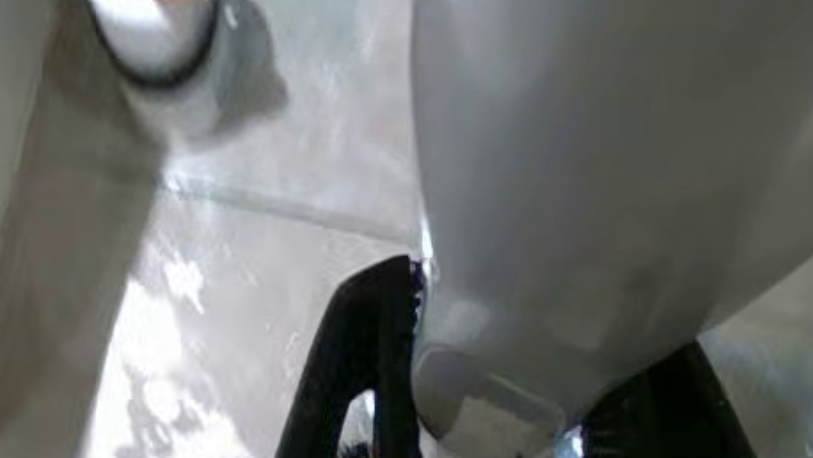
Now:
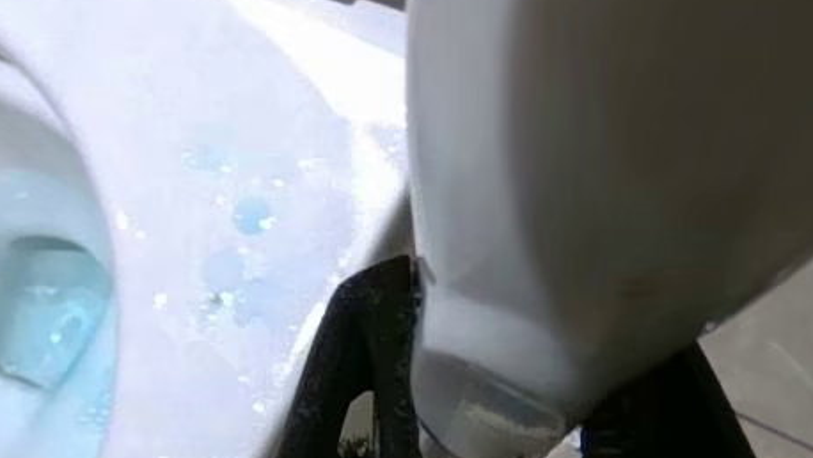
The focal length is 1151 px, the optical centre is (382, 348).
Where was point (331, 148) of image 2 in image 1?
out of view
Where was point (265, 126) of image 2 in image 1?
out of view
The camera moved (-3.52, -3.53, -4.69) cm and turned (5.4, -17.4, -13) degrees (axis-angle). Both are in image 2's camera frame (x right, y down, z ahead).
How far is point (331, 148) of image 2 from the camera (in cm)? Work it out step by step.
Same point in image 1: out of view, so can't triangulate
Depth by eye ≈ 38.0 cm
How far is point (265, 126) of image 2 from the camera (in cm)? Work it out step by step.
Same point in image 1: out of view, so can't triangulate
Depth by eye ≈ 38.5 cm
